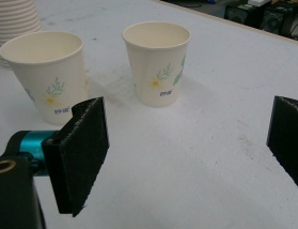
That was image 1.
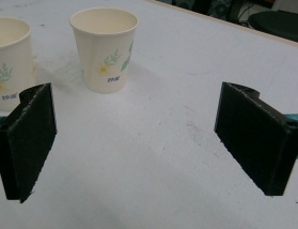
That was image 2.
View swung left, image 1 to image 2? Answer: No.
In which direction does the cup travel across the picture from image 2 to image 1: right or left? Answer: Right.
